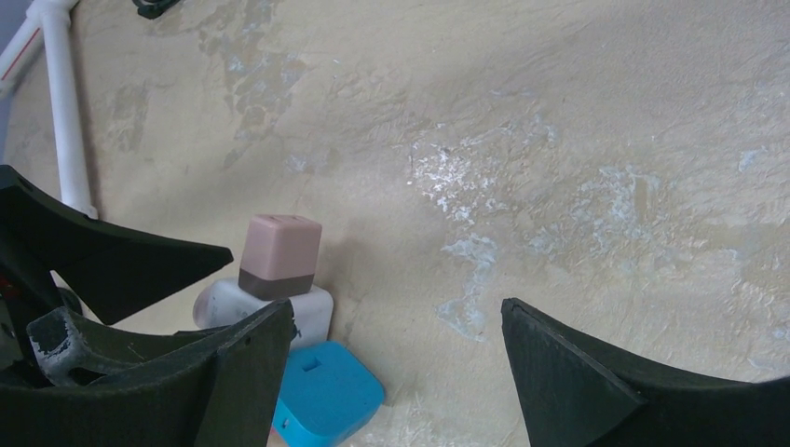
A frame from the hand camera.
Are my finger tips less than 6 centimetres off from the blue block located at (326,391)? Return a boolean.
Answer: false
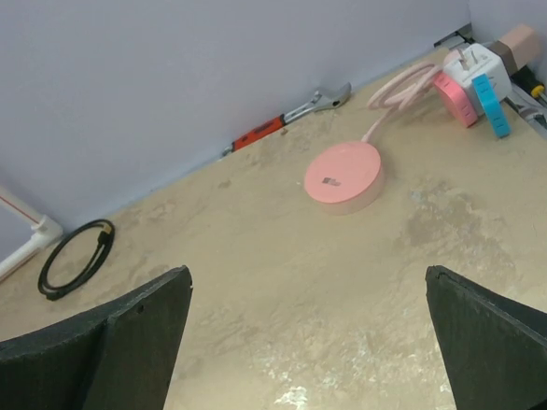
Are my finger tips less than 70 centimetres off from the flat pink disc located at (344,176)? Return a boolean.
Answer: true
